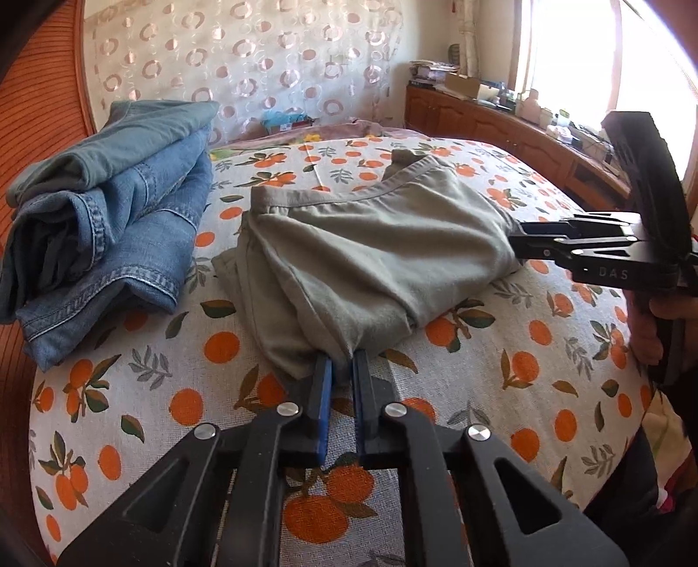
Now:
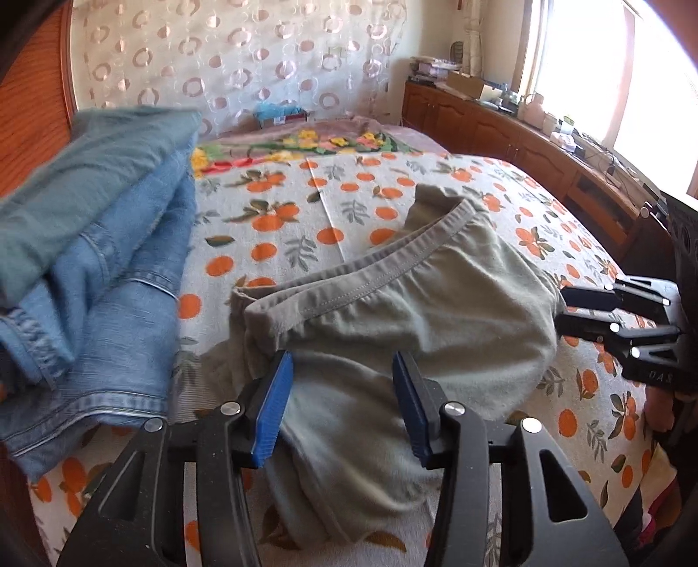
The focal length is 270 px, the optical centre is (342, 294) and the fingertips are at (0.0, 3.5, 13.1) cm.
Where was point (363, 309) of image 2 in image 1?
[335, 209]
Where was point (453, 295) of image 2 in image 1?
[412, 209]
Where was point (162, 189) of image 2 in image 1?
[188, 154]
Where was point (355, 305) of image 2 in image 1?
[329, 205]
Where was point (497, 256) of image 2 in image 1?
[453, 187]
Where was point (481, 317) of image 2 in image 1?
[436, 219]
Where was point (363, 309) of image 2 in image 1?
[335, 208]
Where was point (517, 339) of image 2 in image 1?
[467, 236]
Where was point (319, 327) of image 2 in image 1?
[300, 212]
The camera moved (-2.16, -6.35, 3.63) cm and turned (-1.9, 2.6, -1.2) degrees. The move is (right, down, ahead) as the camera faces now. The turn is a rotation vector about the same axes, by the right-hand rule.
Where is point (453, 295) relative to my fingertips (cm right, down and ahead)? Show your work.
Match in image 1: (412, 209)
Lens distortion: small
Corrected for the turn = (412, 209) rotated by (1.9, -2.6, 1.2) degrees = (402, 201)
Shift in y = 201 - 295 = -94 px
Pixels from centre = 201 - 294 = -93 px
Depth = (focal length * move down - pixels from centre * move ahead) / shift = (270 * (-6.35) - (-93) * 3.63) / (-94) = (-1714.5 - (-337.59)) / (-94) = -1376.91 / (-94) = 14.6 cm
Right of the camera ~ 6.4 cm
Down from the camera ~ 0.1 cm
Offset = (right, down, depth) - fingertips = (6.4, 0.1, 14.6) - (0.0, 3.5, 13.1) = (6.4, -3.4, 1.5) cm
Is that point where the fingertips would close? no
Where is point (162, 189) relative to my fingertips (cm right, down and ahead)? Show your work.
Match in image 1: (188, 154)
Lens distortion: too large to triangulate
Depth ~ 14.5 cm
Right of the camera ~ -12.4 cm
Down from the camera ~ -7.2 cm
Offset = (right, down, depth) - fingertips = (-12.4, -7.2, 14.5) - (0.0, 3.5, 13.1) = (-12.4, -10.7, 1.4) cm
Is that point where the fingertips would close? no
